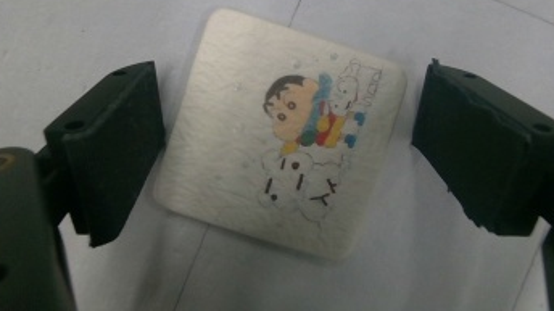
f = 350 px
A gripper closing on the cartoon card at (271, 170) needs an opening of about 0.057 m.
